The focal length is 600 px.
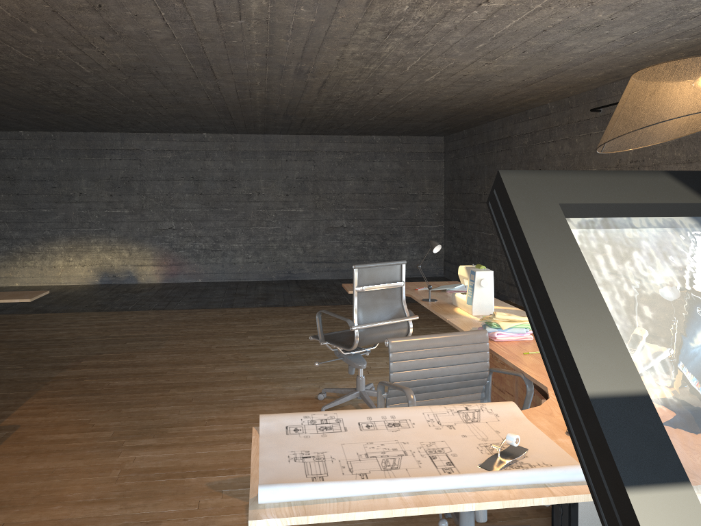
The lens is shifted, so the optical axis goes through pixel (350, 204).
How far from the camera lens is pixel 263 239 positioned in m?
10.7

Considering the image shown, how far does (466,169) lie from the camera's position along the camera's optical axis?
391 inches

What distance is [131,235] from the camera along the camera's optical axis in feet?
34.2

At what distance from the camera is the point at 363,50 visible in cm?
445

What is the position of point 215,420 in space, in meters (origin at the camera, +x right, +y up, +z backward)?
(-0.87, -1.39, -3.89)

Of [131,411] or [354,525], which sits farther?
[131,411]

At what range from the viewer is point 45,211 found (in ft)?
33.5

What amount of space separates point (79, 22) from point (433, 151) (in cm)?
810

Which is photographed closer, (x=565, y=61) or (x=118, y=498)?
(x=118, y=498)

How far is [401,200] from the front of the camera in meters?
11.1

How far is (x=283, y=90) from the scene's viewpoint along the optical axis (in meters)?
6.14

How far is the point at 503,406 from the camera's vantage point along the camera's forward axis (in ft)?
6.58

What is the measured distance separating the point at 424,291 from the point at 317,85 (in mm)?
2464

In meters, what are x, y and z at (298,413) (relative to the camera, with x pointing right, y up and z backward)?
(-0.17, -0.67, -1.94)

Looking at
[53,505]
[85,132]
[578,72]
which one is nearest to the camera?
[53,505]

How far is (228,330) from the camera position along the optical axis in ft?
21.2

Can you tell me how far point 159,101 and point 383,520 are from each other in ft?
17.7

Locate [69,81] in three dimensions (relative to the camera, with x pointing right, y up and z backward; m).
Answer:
(-2.62, 1.15, -5.64)

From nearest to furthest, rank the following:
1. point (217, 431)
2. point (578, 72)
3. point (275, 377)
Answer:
1. point (217, 431)
2. point (275, 377)
3. point (578, 72)

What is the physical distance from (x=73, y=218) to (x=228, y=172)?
2.71m

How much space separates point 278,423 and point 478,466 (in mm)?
624

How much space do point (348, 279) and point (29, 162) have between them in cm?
577
